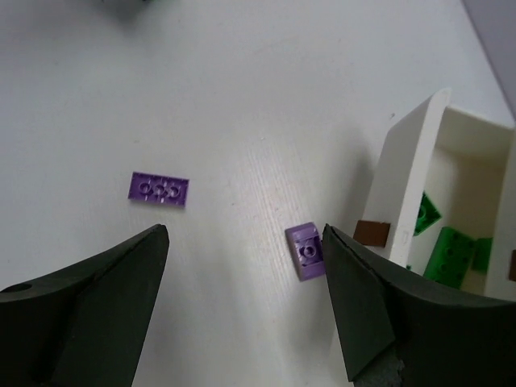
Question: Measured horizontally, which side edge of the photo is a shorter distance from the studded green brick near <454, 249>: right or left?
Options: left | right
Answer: right

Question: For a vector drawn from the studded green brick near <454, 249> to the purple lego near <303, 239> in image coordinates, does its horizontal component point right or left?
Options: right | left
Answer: left

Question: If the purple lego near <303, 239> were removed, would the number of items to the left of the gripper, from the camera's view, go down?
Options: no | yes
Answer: no

